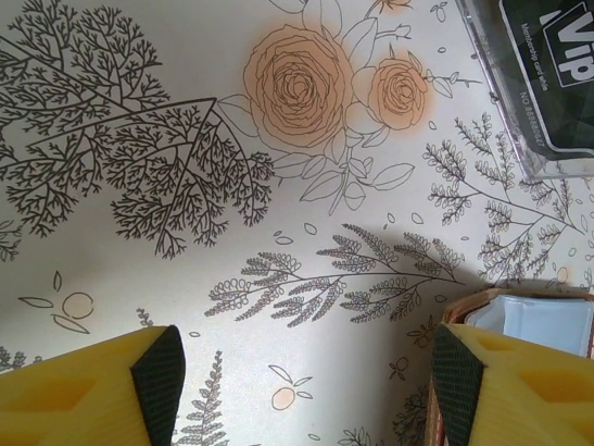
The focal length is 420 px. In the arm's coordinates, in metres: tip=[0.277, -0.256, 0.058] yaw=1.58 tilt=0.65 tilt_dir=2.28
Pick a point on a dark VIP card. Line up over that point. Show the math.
Dark VIP card: at (571, 48)
Going straight down, the gripper lands at: (235, 294)
Error right in the picture: about 0.120 m
Error up in the picture: about 0.081 m
Picture right, in the arm's axes = (cos(yaw), sin(yaw)) = (cos(1.58), sin(1.58)) = (-0.009, 1.000)
Picture up, in the arm's axes = (-sin(yaw), cos(yaw)) = (-1.000, -0.009)
Move = error right * picture right + error up * picture up = 0.120 * (-0.009, 1.000) + 0.081 * (-1.000, -0.009) = (-0.082, 0.119) m
Goal = tip + move = (0.277, -0.256) + (-0.082, 0.119) = (0.195, -0.137) m
Length of the move = sqrt((-0.082)^2 + 0.119^2) = 0.145 m
Lined up before the move (within 0.02 m)? 0.145 >= 0.02, so no
